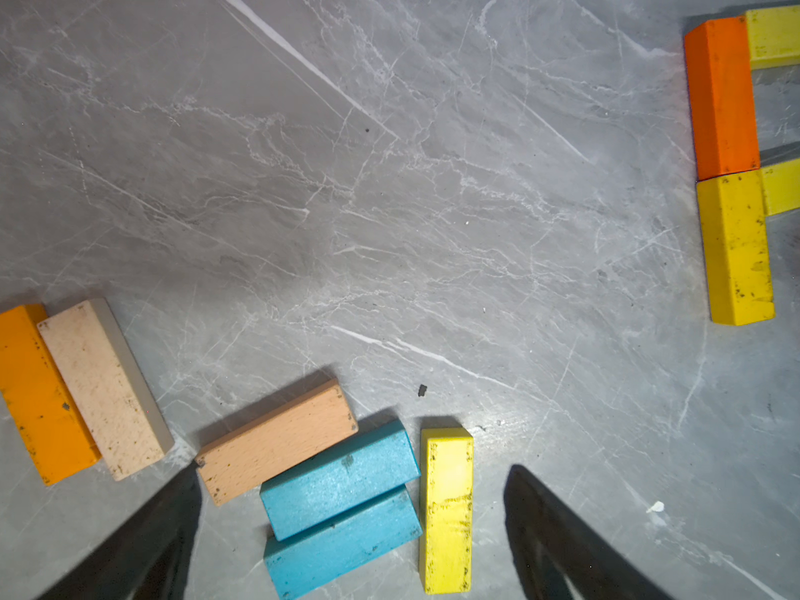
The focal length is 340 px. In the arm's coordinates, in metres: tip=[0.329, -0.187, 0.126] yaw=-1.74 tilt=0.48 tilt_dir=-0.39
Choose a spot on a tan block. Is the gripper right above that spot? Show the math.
Tan block: pixel (275, 441)
Spot straight below the gripper: (336, 389)
Gap right in the picture ≈ -0.034 m
Gap up in the picture ≈ -0.026 m
Picture right, in the arm's axes = (cos(yaw), sin(yaw)) = (cos(-1.74), sin(-1.74)) = (-0.168, -0.986)
Picture up, in the arm's axes = (-sin(yaw), cos(yaw)) = (0.986, -0.168)
Move = gap right * picture right + gap up * picture up = -0.034 * (-0.168, -0.986) + (-0.026) * (0.986, -0.168) = (-0.020, 0.038) m
New position = tip + move = (0.329, -0.187) + (-0.020, 0.038) = (0.309, -0.149) m
Distance to move = sqrt((-0.020)^2 + 0.038^2) = 0.043 m
Lined up (within 0.02 m)? 0.043 >= 0.02, so no
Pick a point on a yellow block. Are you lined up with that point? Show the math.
Yellow block: pixel (447, 509)
Spot straight below the gripper: (336, 389)
Gap right in the picture ≈ 0.067 m
Gap up in the picture ≈ -0.071 m
Picture right, in the arm's axes = (cos(yaw), sin(yaw)) = (cos(-1.74), sin(-1.74)) = (-0.168, -0.986)
Picture up, in the arm's axes = (-sin(yaw), cos(yaw)) = (0.986, -0.168)
Move = gap right * picture right + gap up * picture up = 0.067 * (-0.168, -0.986) + (-0.071) * (0.986, -0.168) = (-0.081, -0.054) m
New position = tip + move = (0.329, -0.187) + (-0.081, -0.054) = (0.248, -0.241) m
Distance to move = sqrt((-0.081)^2 + (-0.054)^2) = 0.097 m
Lined up (within 0.02 m)? 0.097 >= 0.02, so no
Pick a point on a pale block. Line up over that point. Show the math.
Pale block: pixel (108, 392)
Spot straight below the gripper: (336, 389)
Gap right in the picture ≈ -0.120 m
Gap up in the picture ≈ 0.003 m
Picture right, in the arm's axes = (cos(yaw), sin(yaw)) = (cos(-1.74), sin(-1.74)) = (-0.168, -0.986)
Picture up, in the arm's axes = (-sin(yaw), cos(yaw)) = (0.986, -0.168)
Move = gap right * picture right + gap up * picture up = -0.120 * (-0.168, -0.986) + 0.003 * (0.986, -0.168) = (0.023, 0.118) m
New position = tip + move = (0.329, -0.187) + (0.023, 0.118) = (0.352, -0.069) m
Distance to move = sqrt(0.023^2 + 0.118^2) = 0.120 m
Lined up already (within 0.02 m)? 0.120 >= 0.02, so no
